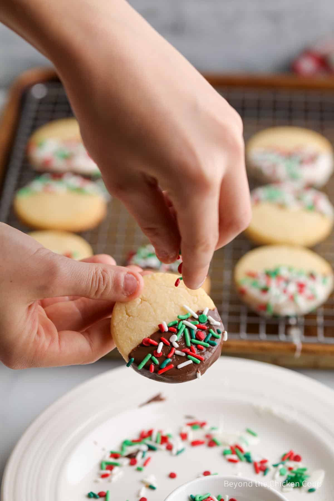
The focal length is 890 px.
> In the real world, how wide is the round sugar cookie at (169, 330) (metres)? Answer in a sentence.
The estimated width of the round sugar cookie at (169, 330) is 0.059 m.
